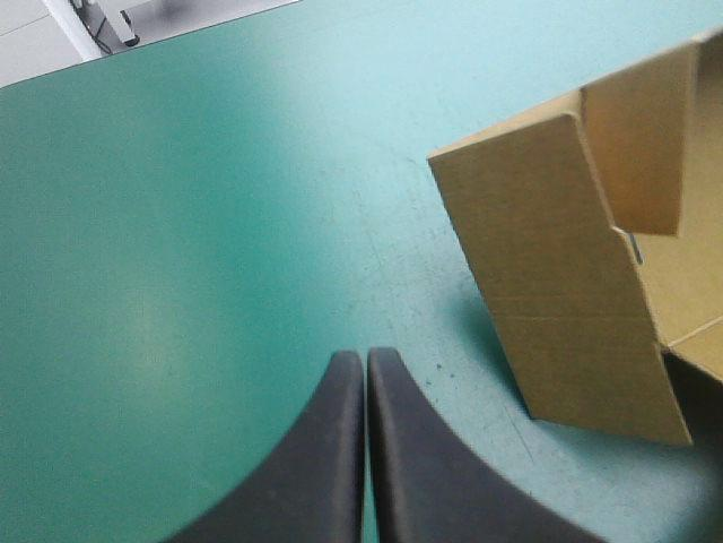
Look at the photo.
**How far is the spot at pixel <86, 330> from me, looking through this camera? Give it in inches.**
18

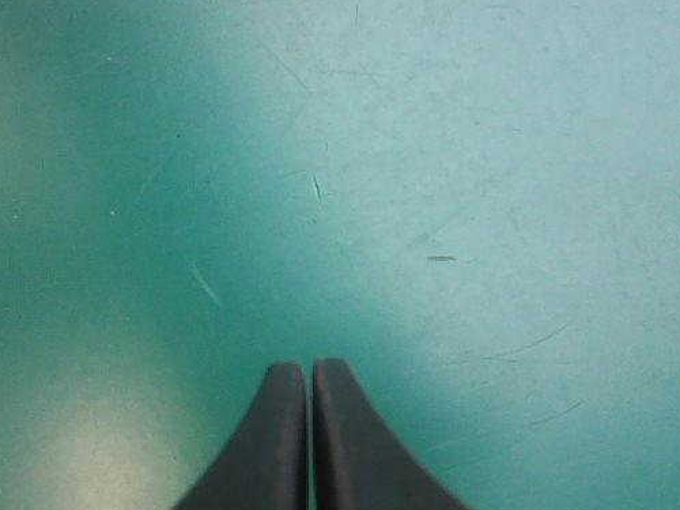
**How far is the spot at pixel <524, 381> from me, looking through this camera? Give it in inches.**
9

